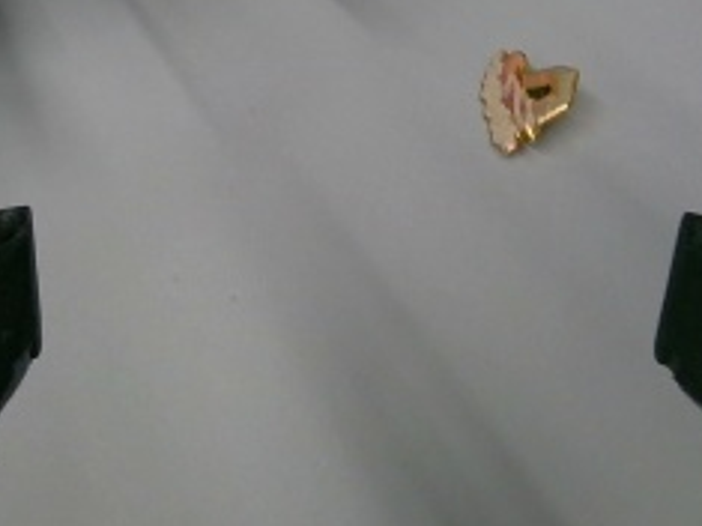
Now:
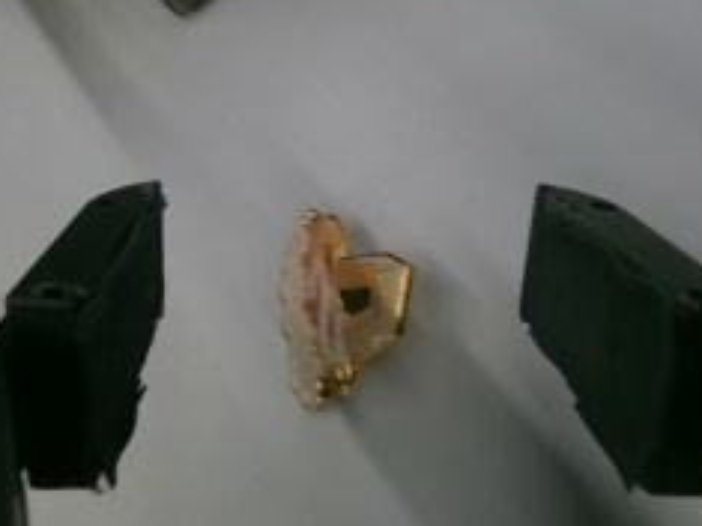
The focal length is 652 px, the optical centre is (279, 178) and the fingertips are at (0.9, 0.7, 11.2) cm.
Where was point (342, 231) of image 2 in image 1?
[527, 60]
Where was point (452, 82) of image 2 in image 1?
out of view
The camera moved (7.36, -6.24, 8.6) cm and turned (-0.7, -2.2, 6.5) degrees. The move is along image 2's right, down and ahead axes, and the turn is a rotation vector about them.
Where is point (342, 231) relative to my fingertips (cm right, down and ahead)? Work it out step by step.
In image 1: (527, 60)
Lens distortion: small
Without the rotation = (527, 60) rotated by (0.7, 2.2, -6.5) degrees = (541, 21)
Parallax in y = 21 - 231 = -210 px
Pixels from centre = 21 - 178 = -157 px
Depth = (focal length × move down - pixels from centre × move ahead) / parallax = (652 × (-6.24) - (-157) × 8.6) / (-210) = (-4068.48 - (-1350.2)) / (-210) = -2718.28 / (-210) = 12.9 cm
Right of the camera = (x - centre x) × depth / focal length = (342 - 279) × 12.9 / 652 = 1.2 cm
Down from the camera = (y - centre y) × depth / focal length = (231 - 178) × 12.9 / 652 = 1.0 cm
From the fingertips = (right, down, depth) - fingertips = (1.2, 1.0, 12.9) - (0.9, 0.7, 11.2) = (0.3, 0.3, 1.7) cm
Between the fingers? no
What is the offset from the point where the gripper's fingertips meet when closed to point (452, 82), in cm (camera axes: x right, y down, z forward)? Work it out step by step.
In image 1: out of view, so can't triangulate
Depth by eye ≈ 14.5 cm
Right of the camera = (x - centre x) × depth / focal length = (452 - 279) × 14.5 / 652 = 3.8 cm
Down from the camera = (y - centre y) × depth / focal length = (82 - 178) × 14.5 / 652 = -2.1 cm
From the fingertips = (right, down, depth) - fingertips = (3.8, -2.1, 14.5) - (0.9, 0.7, 11.2) = (2.9, -2.8, 3.3) cm
Between the fingers? no
